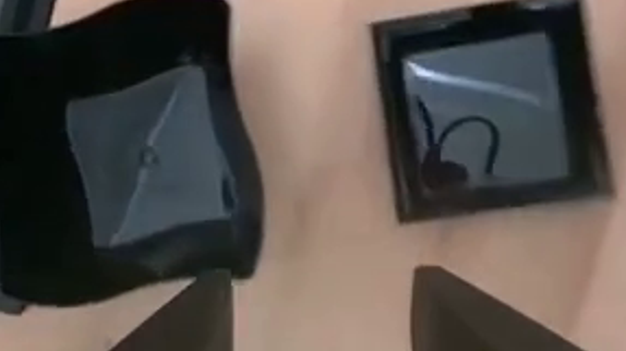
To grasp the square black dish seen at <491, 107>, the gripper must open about 61 mm.
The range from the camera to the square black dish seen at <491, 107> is 209 mm.
